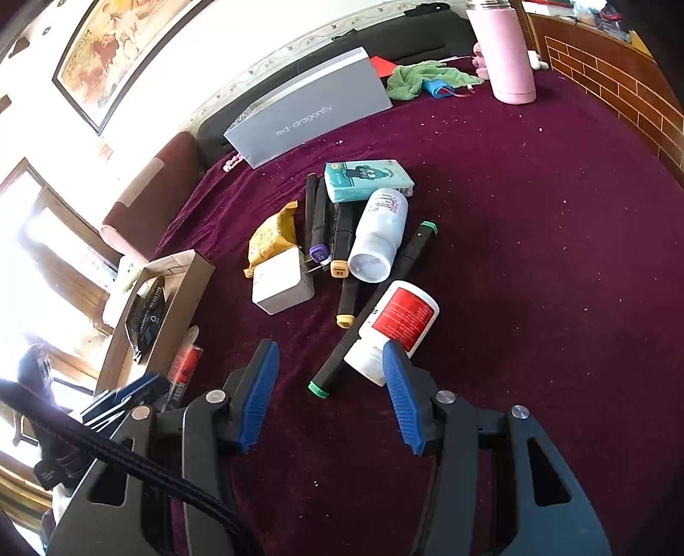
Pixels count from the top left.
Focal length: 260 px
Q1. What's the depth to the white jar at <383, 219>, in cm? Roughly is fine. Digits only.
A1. 18

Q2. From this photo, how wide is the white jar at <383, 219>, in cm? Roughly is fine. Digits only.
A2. 3

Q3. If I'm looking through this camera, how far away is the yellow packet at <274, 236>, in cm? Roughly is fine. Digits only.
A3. 24

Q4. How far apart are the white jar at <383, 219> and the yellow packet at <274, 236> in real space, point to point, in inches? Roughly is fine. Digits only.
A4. 4

